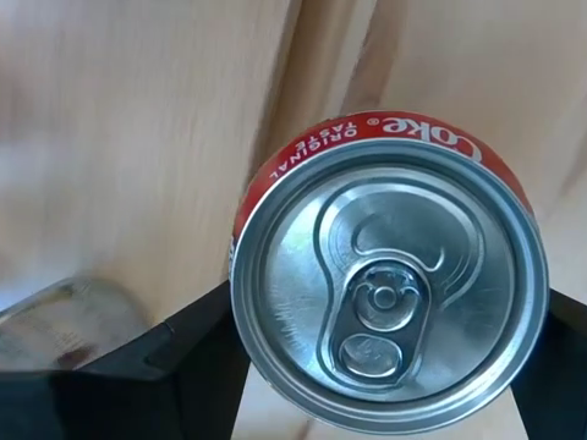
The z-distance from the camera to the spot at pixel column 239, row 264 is 7.6 cm.
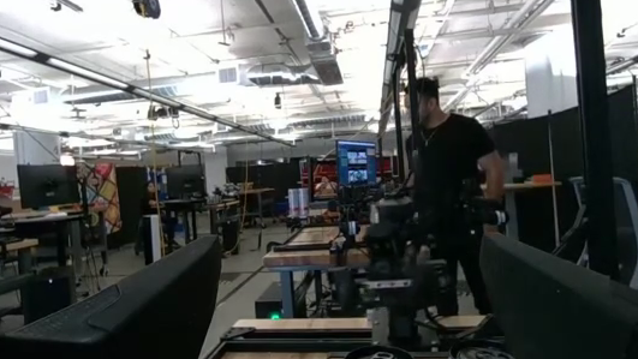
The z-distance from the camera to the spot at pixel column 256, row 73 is 516.1 cm.
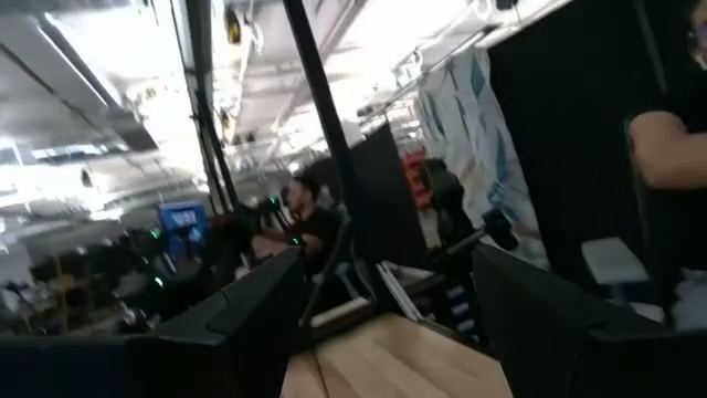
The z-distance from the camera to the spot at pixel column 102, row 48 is 290.7 cm.
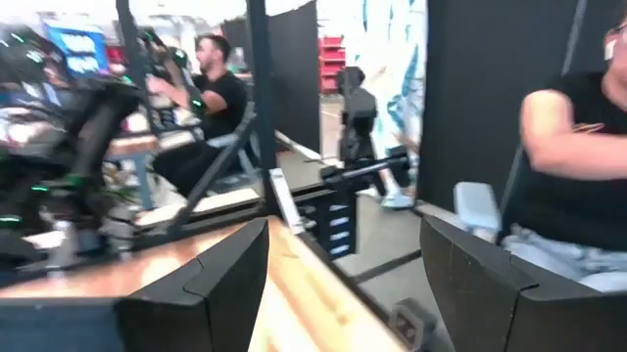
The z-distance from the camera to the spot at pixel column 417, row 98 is 220.8 cm.
